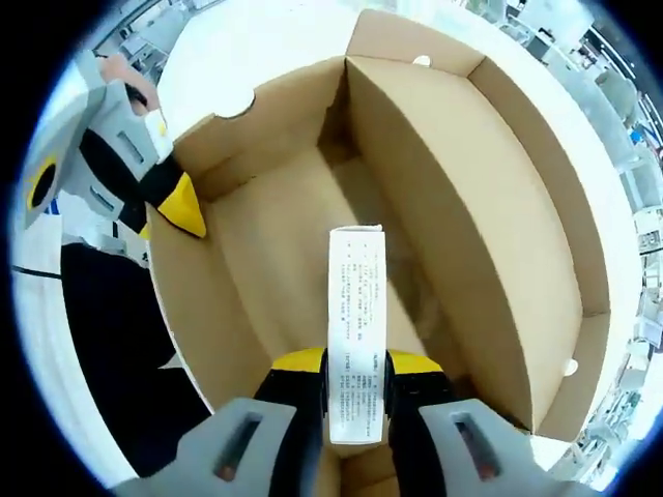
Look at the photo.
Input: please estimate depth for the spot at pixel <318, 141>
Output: 176mm
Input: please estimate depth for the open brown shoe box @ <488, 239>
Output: 84mm
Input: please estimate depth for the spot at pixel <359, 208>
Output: 179mm
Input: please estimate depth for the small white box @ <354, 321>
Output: 99mm
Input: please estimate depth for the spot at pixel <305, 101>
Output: 122mm
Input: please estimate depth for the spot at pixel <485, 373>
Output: 125mm
